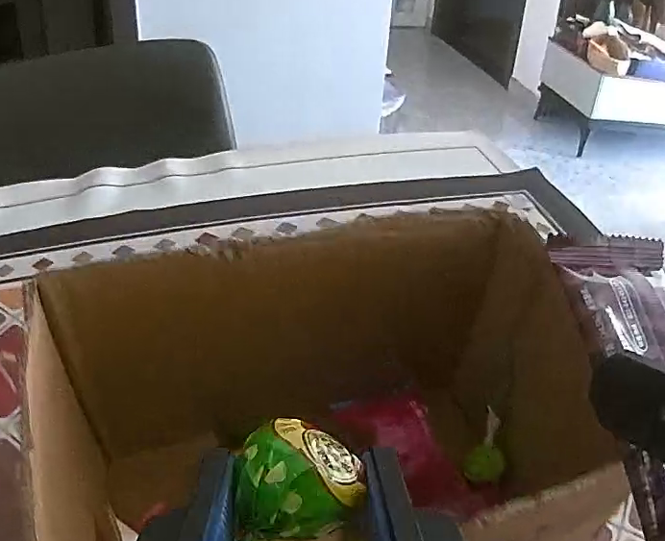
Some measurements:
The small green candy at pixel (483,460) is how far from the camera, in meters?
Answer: It's 0.313 m away.
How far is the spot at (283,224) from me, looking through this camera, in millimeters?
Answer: Looks like 525 mm.
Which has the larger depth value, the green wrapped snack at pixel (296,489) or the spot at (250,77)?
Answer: The spot at (250,77) is the farther one.
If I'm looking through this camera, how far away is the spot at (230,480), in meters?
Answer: It's roughly 0.108 m from the lens.
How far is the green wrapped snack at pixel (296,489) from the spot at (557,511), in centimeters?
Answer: ~12.3 cm
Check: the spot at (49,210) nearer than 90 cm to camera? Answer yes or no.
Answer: yes
